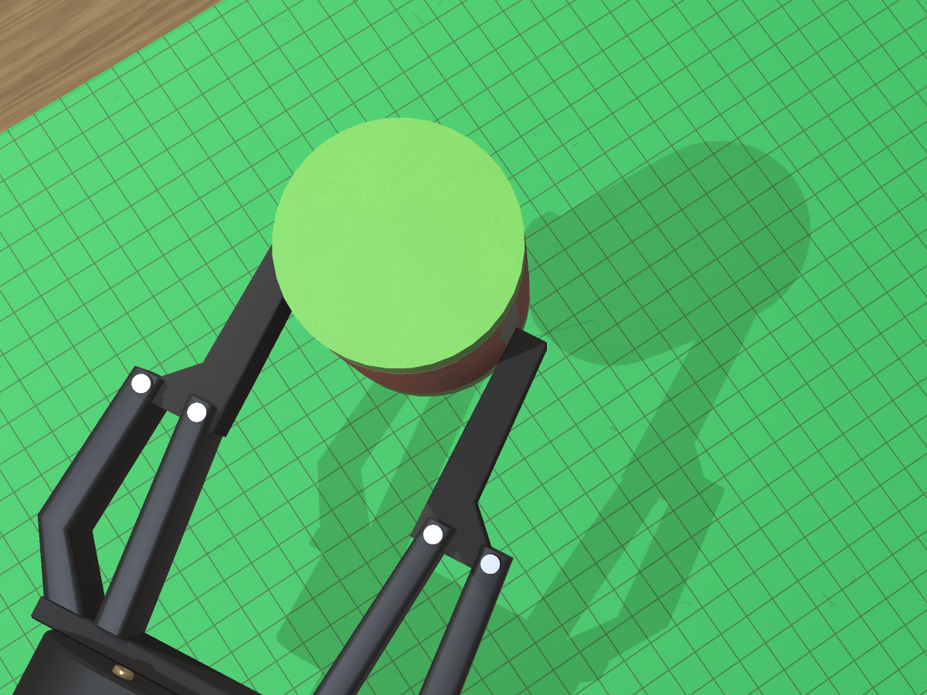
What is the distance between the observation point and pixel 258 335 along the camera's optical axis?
464 millimetres

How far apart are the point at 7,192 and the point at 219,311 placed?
0.09m

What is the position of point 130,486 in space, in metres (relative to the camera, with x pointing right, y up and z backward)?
(-0.115, -0.048, -0.673)

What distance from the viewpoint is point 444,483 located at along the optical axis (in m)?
0.46

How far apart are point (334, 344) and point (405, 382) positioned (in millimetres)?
44

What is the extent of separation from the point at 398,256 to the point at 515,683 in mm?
292

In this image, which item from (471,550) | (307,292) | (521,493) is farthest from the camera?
(521,493)

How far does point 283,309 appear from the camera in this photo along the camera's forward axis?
1.548ft

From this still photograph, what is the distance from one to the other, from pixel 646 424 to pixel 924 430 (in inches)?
3.86

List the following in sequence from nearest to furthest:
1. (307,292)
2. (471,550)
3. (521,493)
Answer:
(307,292) < (471,550) < (521,493)

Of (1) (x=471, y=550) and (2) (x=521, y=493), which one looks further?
(2) (x=521, y=493)

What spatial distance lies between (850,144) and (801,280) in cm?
5.5

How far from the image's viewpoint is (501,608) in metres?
0.67

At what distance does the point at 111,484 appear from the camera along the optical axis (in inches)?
18.66

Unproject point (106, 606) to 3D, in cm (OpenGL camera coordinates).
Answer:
(-8.4, -6.1, -45.7)

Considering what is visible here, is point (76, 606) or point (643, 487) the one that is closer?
point (76, 606)

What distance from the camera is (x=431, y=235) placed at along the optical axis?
0.40 meters

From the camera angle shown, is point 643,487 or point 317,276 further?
point 643,487

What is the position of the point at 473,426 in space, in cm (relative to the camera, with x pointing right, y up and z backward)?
(0.2, -1.9, -46.0)

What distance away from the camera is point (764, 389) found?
2.260 ft

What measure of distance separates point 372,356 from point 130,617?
10.2 centimetres

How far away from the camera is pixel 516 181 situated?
70.3 centimetres

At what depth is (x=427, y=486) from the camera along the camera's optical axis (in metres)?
0.68
